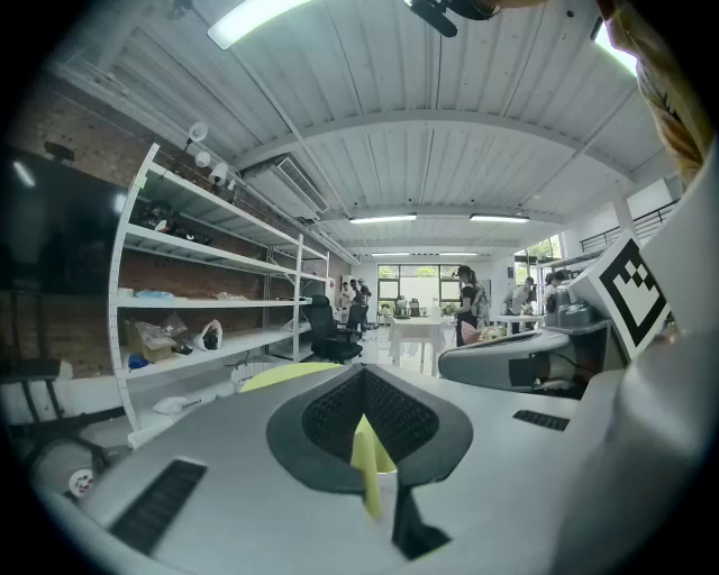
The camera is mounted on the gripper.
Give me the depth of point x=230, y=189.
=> It's about 119.0cm away.
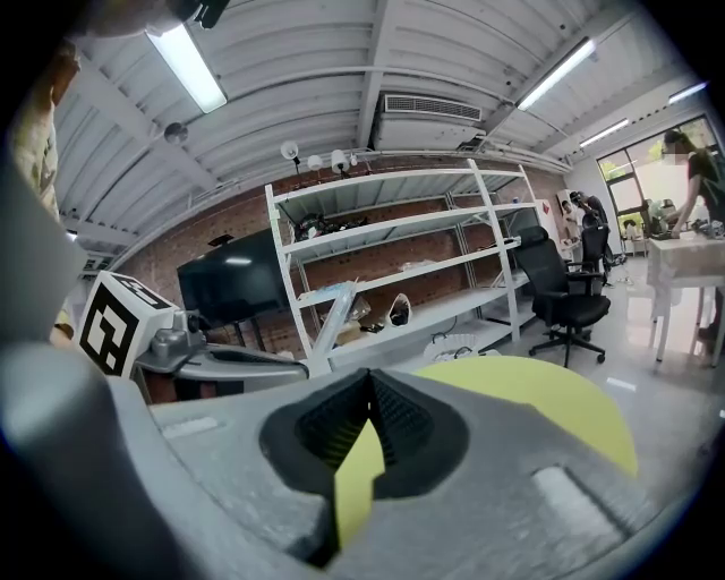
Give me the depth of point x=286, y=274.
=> It's about 119.4cm away.
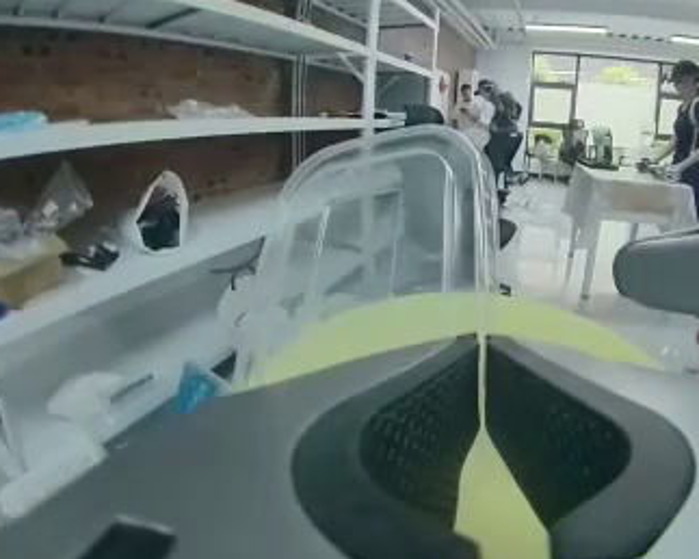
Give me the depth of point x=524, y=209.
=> It's about 365.4cm away.
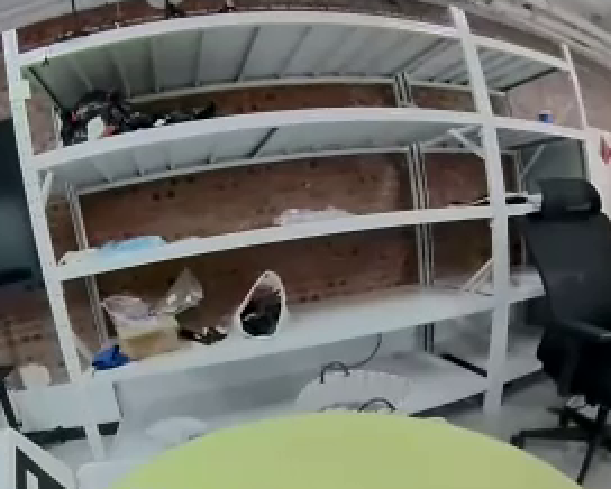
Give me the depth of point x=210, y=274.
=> It's about 184.5cm away.
